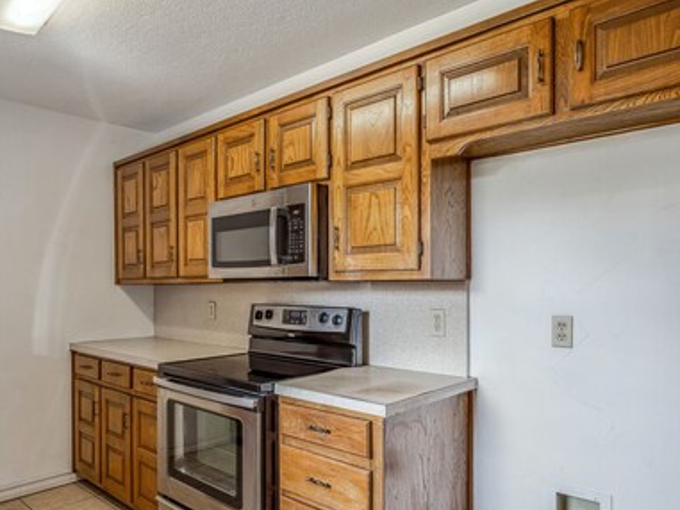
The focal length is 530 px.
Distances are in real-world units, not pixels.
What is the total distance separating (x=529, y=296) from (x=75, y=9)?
212 cm

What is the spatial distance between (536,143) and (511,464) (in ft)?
4.05

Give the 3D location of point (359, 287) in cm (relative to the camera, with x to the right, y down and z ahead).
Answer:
(9, 17, 258)

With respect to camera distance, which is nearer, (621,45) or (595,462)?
(621,45)

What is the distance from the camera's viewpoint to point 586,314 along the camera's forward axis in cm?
192

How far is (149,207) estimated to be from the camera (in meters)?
3.37

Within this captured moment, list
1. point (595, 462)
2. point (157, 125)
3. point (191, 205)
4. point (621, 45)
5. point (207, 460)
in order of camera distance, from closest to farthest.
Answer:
point (621, 45)
point (595, 462)
point (207, 460)
point (191, 205)
point (157, 125)

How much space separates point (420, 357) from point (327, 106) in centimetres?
118

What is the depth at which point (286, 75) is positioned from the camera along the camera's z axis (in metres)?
2.91

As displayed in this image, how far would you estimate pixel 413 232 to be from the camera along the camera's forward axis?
204 centimetres

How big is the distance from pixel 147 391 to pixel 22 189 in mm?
1568

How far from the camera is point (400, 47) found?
7.99 ft

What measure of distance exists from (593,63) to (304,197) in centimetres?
120

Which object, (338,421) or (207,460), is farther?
(207,460)

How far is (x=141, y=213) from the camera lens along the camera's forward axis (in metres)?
3.41

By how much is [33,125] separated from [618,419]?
3525mm

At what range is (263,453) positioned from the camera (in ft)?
6.56

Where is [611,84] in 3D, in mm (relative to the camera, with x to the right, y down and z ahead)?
(777, -487, 1598)

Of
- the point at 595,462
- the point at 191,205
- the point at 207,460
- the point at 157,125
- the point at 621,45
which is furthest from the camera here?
the point at 157,125

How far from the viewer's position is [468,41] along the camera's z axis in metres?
1.91

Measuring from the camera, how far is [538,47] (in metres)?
1.75

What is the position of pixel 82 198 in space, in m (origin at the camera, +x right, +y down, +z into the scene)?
(-1.76, -0.38, 3.51)

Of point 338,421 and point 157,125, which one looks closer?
point 338,421
